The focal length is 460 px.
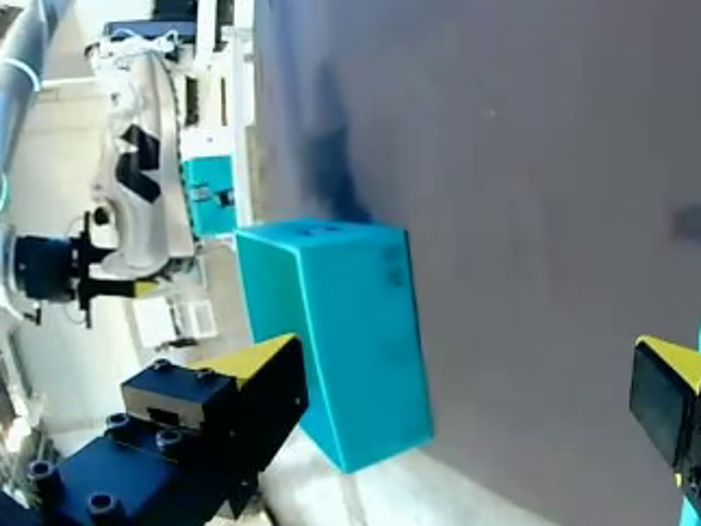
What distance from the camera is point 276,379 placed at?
10.6 cm

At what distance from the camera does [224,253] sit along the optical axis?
5.363 meters

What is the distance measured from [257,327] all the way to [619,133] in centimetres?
72.4

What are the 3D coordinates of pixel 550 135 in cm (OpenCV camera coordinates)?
(16.0, -10.1, 33.4)

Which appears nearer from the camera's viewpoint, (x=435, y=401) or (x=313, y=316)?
(x=313, y=316)

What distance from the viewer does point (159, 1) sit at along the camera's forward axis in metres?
3.599

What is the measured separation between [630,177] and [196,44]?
441.0 centimetres

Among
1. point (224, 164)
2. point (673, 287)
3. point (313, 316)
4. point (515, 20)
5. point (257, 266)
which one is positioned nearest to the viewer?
point (673, 287)

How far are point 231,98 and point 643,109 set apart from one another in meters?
1.502

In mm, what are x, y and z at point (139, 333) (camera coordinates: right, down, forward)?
(-3256, 1183, 6487)

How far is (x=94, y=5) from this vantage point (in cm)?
396.7

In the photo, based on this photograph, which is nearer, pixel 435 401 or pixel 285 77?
pixel 435 401

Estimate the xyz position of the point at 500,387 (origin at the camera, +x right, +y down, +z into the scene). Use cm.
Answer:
(15.1, 13.7, 45.9)

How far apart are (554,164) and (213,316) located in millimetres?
6925

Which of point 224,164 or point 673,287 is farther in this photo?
point 224,164

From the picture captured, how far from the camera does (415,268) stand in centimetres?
55.6

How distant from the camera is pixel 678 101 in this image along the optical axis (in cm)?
22.7

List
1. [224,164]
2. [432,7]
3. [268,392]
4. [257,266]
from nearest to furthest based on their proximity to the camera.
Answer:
1. [268,392]
2. [432,7]
3. [257,266]
4. [224,164]

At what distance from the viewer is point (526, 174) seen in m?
0.366

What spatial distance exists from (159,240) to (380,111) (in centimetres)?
32.0

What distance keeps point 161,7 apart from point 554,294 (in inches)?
176.61

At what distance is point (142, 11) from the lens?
13.777 ft

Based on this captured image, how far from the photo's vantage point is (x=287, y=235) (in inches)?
24.02
